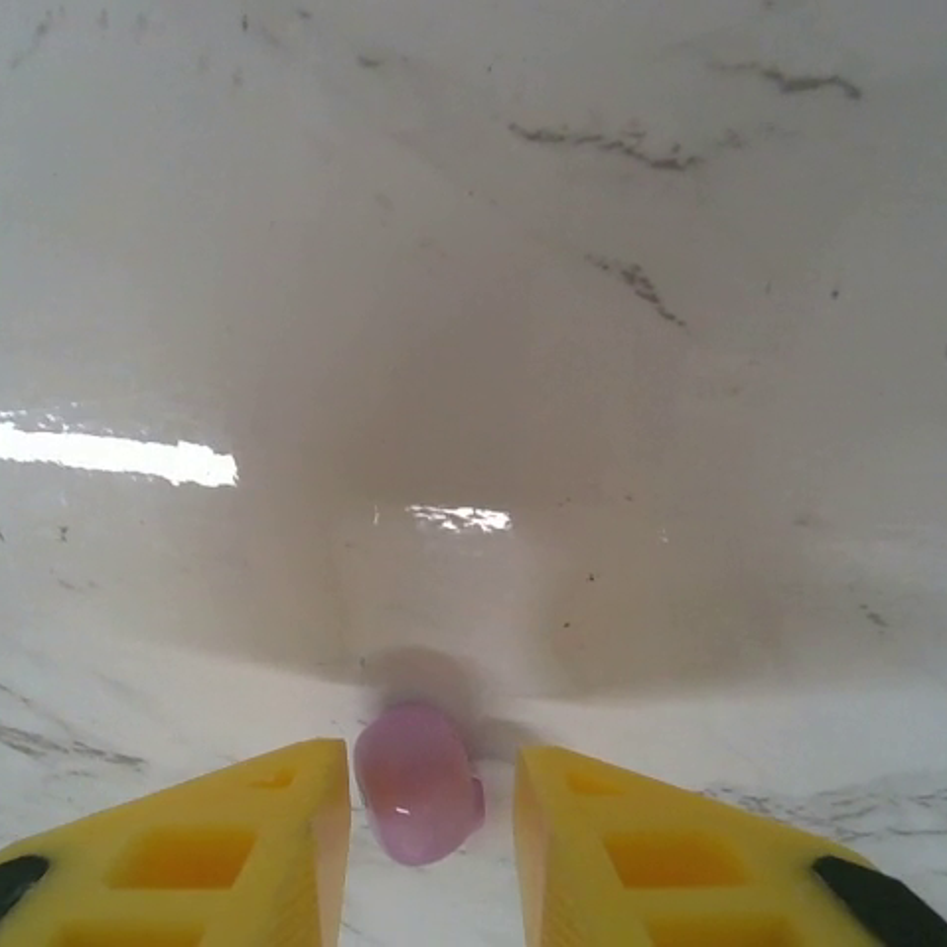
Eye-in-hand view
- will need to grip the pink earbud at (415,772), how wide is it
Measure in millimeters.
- Around 14 millimeters.
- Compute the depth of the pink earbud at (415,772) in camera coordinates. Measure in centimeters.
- Around 9.4 centimeters.
